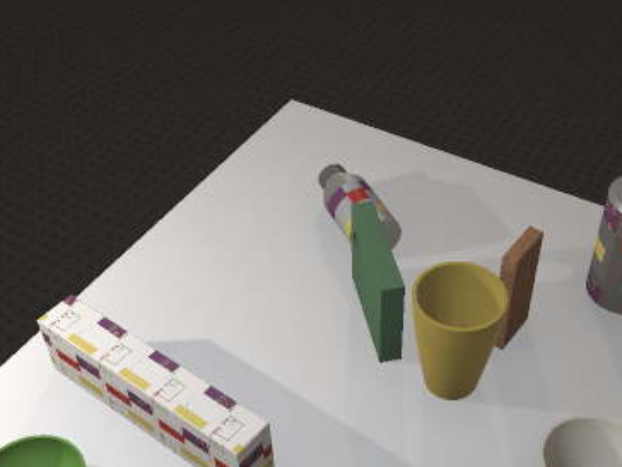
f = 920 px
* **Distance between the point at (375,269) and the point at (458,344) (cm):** 10.1 cm
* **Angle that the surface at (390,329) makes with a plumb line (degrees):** 0°
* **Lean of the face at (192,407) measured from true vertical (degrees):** 90°
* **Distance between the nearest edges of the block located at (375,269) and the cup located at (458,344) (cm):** 1.1 cm
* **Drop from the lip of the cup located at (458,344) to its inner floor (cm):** 10.3 cm
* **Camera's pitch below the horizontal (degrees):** 43°
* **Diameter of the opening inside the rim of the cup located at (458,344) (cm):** 6.9 cm
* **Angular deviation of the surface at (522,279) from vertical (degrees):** 0°
